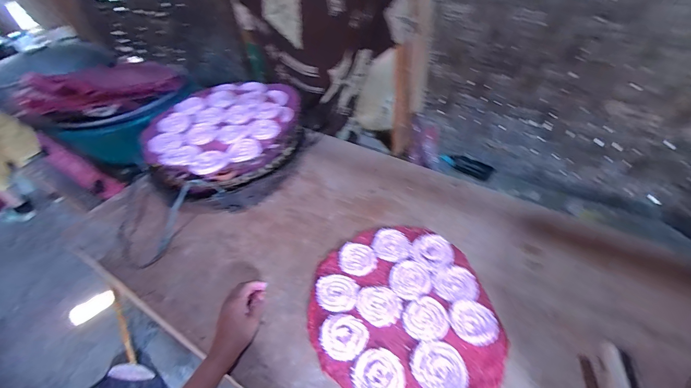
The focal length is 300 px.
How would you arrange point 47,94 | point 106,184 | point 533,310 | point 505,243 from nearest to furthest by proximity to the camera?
point 533,310 → point 505,243 → point 47,94 → point 106,184

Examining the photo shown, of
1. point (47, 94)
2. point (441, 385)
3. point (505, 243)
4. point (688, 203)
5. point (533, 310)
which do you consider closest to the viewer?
point (441, 385)

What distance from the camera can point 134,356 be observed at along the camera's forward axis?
1269 mm

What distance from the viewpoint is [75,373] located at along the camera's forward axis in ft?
4.600

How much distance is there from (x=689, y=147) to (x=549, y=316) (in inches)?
19.18

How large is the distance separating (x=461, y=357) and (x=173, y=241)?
64.1cm

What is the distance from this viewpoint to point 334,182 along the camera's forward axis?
82.1 cm

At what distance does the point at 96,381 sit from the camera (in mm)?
1353

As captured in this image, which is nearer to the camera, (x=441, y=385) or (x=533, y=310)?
(x=441, y=385)

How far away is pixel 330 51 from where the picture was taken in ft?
3.112

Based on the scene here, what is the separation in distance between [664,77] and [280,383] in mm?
901

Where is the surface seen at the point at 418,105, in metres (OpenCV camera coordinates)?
(0.218, -0.265, 0.904)

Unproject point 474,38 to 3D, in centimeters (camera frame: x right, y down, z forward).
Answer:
(31.1, -37.4, 73.2)

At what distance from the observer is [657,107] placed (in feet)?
2.046

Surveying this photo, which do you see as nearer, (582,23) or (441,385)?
(441,385)

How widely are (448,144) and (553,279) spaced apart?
49.2cm

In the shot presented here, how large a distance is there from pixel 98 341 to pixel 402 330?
5.441 feet

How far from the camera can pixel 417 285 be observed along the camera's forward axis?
583 mm

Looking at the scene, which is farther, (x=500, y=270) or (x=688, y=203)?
(x=688, y=203)

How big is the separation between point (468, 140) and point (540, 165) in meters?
0.205

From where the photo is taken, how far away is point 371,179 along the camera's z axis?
84.5 centimetres

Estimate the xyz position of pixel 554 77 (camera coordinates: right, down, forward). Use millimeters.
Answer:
(477, -267, 694)

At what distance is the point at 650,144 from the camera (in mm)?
676
